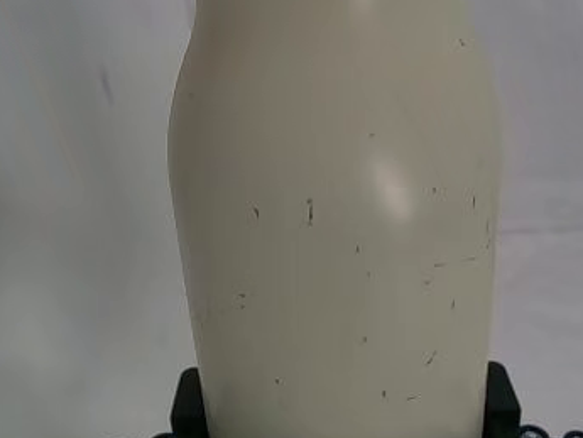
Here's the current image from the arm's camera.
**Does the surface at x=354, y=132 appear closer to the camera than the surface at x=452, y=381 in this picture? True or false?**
True

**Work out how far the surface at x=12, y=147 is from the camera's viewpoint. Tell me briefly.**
Depth: 25.7 cm.

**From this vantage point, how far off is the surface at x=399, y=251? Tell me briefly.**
Estimated at 11.5 cm.

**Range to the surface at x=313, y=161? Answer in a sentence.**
I'd estimate 10.9 cm.

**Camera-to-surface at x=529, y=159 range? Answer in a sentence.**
I'd say 52.5 cm.

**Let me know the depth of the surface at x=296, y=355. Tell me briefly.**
12.7 cm from the camera.

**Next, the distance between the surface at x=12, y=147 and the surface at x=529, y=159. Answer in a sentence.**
That's roughly 40.1 cm.

